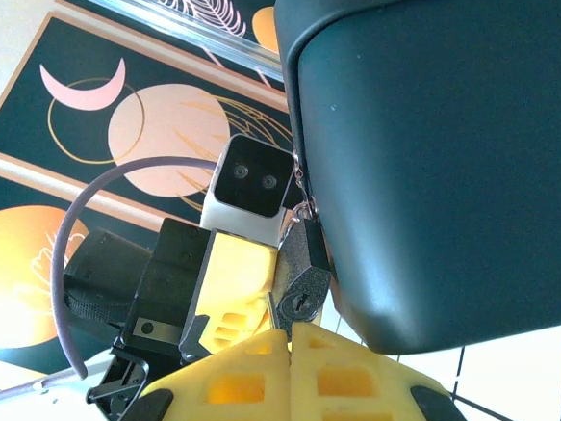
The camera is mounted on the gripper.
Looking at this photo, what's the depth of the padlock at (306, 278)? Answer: 120 mm
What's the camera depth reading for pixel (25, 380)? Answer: 673 mm
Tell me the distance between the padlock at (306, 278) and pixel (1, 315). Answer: 776 mm
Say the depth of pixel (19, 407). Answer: 302 mm
